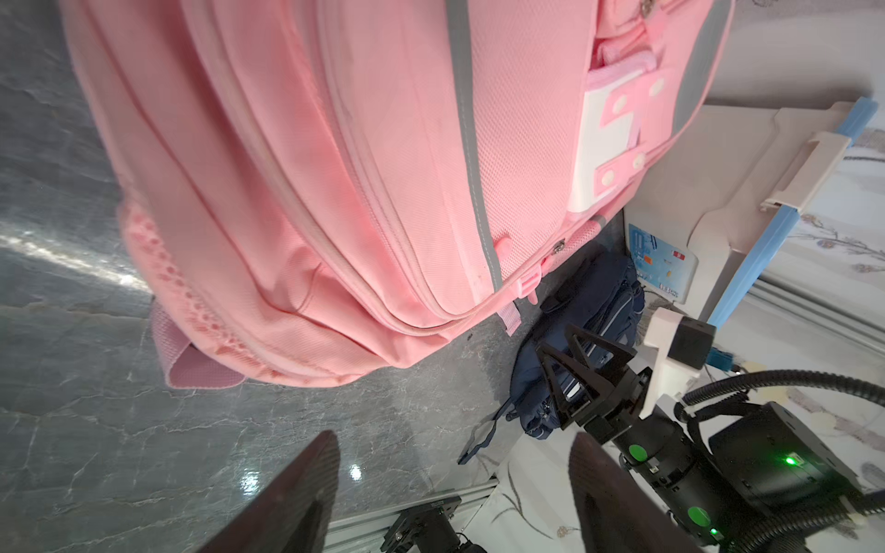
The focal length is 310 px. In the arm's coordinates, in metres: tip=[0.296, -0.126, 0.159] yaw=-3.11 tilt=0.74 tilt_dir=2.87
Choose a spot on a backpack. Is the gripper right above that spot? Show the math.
Backpack: at (335, 191)
Where the gripper would land: (318, 282)
Error right in the picture ≈ 0.015 m
Error up in the picture ≈ 0.045 m
Picture right, in the arm's axes = (cos(yaw), sin(yaw)) = (cos(-3.11), sin(-3.11)) = (-1.000, -0.032)
Picture up, in the arm's axes = (-sin(yaw), cos(yaw)) = (0.032, -1.000)
Move = error right × picture right + error up × picture up = 0.015 × (-1.000, -0.032) + 0.045 × (0.032, -1.000) = (-0.014, -0.045) m
Goal = tip + move = (0.296, -0.126) + (-0.014, -0.045) = (0.282, -0.171) m
Length of the move = √((-0.014)² + (-0.045)²) = 0.047 m
Lined up (within 0.02 m)? 0.047 ≥ 0.02, so no
